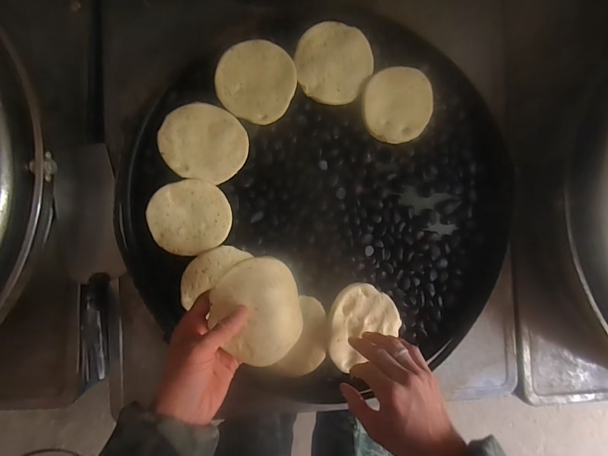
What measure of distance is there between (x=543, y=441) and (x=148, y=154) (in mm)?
1660

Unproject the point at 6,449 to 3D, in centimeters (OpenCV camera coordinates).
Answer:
(-92.2, 68.8, 108.1)

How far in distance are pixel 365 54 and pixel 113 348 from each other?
0.567 metres

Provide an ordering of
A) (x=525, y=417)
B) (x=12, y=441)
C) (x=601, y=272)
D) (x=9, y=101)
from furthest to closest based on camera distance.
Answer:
(x=525, y=417) → (x=12, y=441) → (x=601, y=272) → (x=9, y=101)

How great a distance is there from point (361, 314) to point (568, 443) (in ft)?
4.702

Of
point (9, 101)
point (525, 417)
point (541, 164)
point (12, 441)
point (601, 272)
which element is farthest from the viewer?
point (525, 417)

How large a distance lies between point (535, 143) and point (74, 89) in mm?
729

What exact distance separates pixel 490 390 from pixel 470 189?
325 mm

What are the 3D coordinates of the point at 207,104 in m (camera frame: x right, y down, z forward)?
(-0.134, -0.172, 0.484)

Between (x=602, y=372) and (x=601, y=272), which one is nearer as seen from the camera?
(x=601, y=272)

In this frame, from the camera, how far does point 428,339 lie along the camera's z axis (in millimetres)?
519

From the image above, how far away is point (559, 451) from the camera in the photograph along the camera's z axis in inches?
51.88

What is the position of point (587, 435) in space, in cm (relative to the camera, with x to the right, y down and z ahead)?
(108.8, 79.6, 133.6)

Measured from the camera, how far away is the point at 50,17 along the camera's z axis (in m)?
0.512

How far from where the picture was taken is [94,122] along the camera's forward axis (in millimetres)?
533

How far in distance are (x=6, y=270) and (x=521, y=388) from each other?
0.759m

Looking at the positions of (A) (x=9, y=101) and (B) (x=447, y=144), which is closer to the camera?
(A) (x=9, y=101)

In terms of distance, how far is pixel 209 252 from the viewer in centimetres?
47.6

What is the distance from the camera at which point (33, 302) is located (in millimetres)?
525

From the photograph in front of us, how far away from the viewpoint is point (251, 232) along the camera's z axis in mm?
499

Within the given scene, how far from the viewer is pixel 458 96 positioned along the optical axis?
530mm

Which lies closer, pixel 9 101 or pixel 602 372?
pixel 9 101

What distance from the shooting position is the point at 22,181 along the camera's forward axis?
41.3cm
